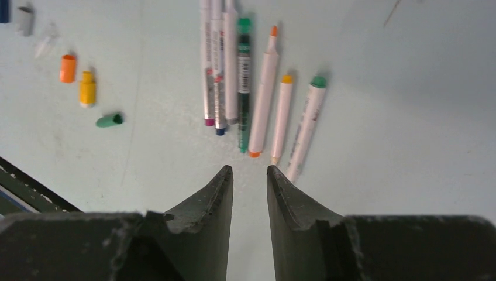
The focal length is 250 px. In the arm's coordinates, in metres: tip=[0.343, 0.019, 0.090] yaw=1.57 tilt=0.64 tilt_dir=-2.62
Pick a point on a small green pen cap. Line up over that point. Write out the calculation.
Small green pen cap: at (110, 120)
Spot straight below the gripper: (281, 133)
Gap right in the image ≈ -0.192 m
Gap up in the image ≈ -0.003 m
Image right, in the arm's axes = (cos(yaw), sin(yaw)) = (cos(1.57), sin(1.57)) = (0.001, 1.000)
Image up, in the arm's axes = (-sin(yaw), cos(yaw)) = (-1.000, 0.001)
Move = gap right * image right + gap up * image up = -0.192 * (0.001, 1.000) + (-0.003) * (-1.000, 0.001) = (0.003, -0.192) m
New position = tip + move = (0.343, 0.019) + (0.003, -0.192) = (0.346, -0.173) m
Distance to move = sqrt(0.003^2 + (-0.192)^2) = 0.192 m
Lined up before moving (within 0.02 m)? 0.192 >= 0.02, so no
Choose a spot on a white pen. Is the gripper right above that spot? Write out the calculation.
White pen: at (286, 83)
Spot straight below the gripper: (281, 133)
Gap right in the image ≈ 0.004 m
Gap up in the image ≈ 0.042 m
Image right, in the arm's axes = (cos(yaw), sin(yaw)) = (cos(1.57), sin(1.57)) = (0.001, 1.000)
Image up, in the arm's axes = (-sin(yaw), cos(yaw)) = (-1.000, 0.001)
Move = gap right * image right + gap up * image up = 0.004 * (0.001, 1.000) + 0.042 * (-1.000, 0.001) = (-0.042, 0.004) m
New position = tip + move = (0.343, 0.019) + (-0.042, 0.004) = (0.301, 0.023) m
Distance to move = sqrt((-0.042)^2 + 0.004^2) = 0.042 m
Lined up (within 0.02 m)? 0.042 >= 0.02, so no
